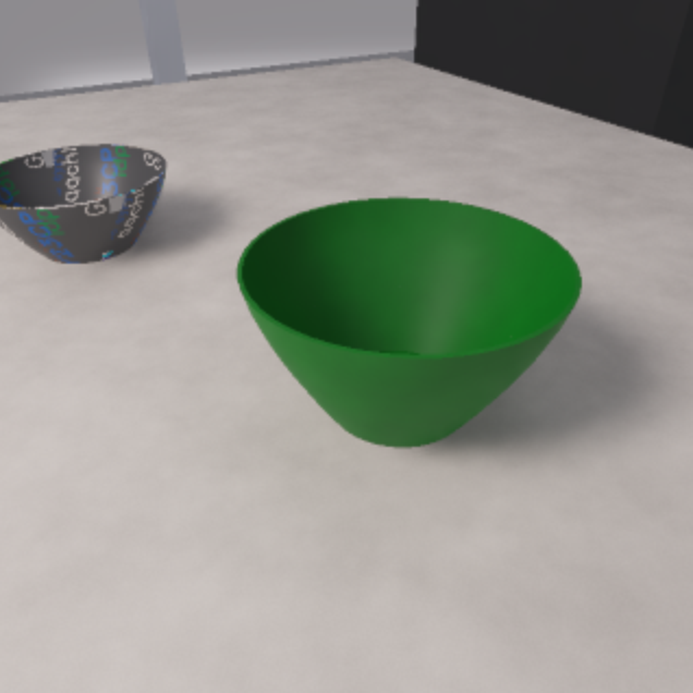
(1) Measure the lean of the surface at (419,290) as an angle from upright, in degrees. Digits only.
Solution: 28
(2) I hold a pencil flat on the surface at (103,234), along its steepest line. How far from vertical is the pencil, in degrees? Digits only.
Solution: 33
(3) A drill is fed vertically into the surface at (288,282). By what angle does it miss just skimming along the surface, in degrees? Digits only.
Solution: 24
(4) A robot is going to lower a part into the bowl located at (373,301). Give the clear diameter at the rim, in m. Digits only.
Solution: 0.145
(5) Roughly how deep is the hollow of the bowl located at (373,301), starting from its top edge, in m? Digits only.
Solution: 0.076
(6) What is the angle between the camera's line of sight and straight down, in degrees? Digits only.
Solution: 55
